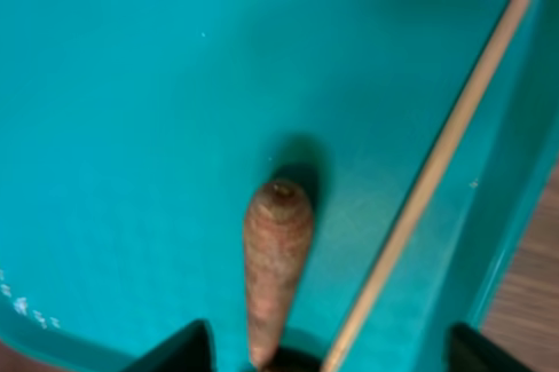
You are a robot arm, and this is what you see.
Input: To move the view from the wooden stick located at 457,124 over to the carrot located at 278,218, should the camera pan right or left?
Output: left
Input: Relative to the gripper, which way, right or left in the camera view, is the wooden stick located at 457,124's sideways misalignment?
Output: right
